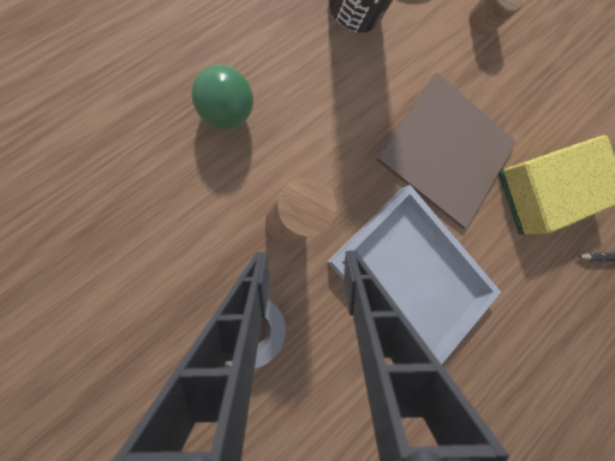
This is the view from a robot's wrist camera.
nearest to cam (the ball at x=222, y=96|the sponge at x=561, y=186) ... ball
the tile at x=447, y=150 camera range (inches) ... 11.6
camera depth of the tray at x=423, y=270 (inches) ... 11.2
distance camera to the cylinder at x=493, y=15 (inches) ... 11.6
